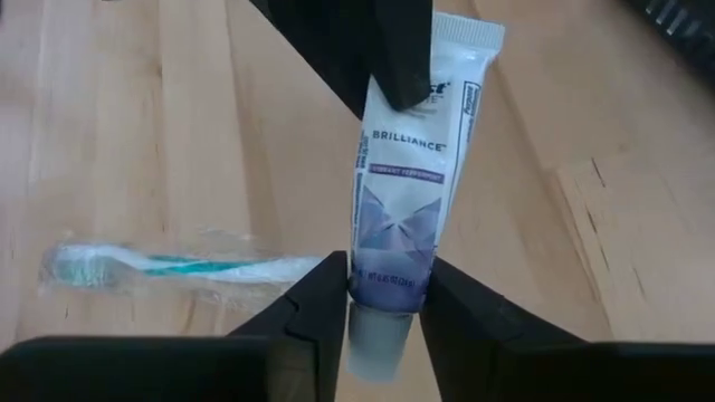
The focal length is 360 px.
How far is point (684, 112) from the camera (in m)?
0.155
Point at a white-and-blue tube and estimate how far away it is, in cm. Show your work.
Position in the image: (416, 140)
Endpoints: (354, 178), (450, 207)
Size in the image = √((450 − 354)² + (207 − 178)²) = 100 px
Physical size ≈ 2.4 cm
Depth = focal length × physical size / size in the image = 360 × 2.4 / 100 = 8.6 cm
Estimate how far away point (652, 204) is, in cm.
14.7
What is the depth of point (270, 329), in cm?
6.1
